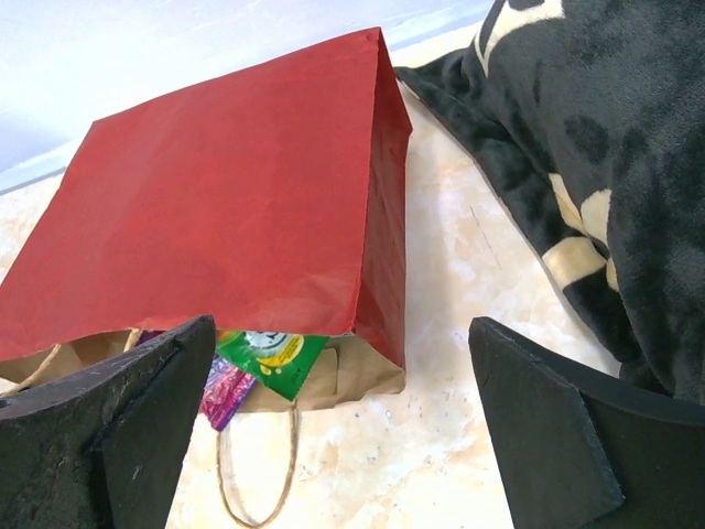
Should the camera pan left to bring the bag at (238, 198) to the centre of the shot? Yes
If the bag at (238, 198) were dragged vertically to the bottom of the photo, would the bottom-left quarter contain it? Yes
